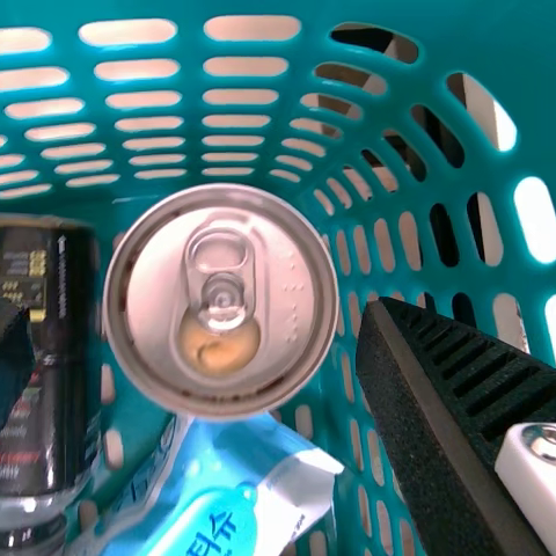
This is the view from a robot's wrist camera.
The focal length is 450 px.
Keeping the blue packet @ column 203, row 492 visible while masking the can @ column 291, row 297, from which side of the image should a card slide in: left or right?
right
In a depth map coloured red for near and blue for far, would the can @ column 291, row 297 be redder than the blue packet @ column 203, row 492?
yes
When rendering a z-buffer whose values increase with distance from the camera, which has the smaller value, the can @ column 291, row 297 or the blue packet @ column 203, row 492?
the can
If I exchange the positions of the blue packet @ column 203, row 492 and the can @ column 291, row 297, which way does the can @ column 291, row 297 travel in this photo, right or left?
left
